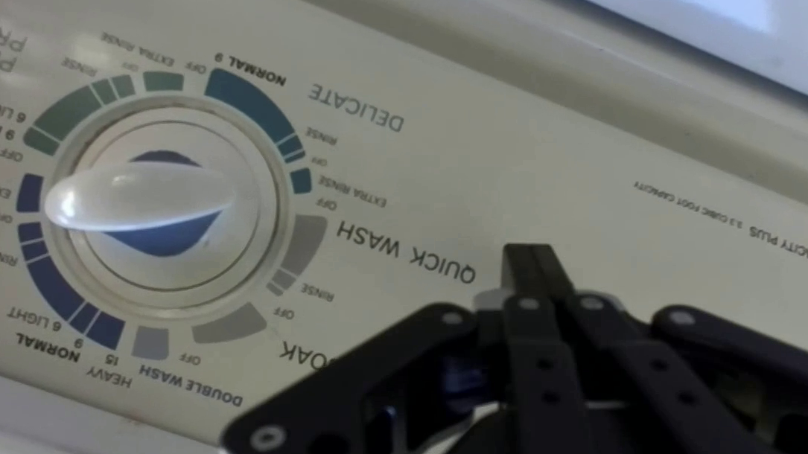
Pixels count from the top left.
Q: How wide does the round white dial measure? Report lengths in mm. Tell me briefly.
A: 18 millimetres or so.
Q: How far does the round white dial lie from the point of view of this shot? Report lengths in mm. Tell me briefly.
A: Estimated at 143 millimetres.
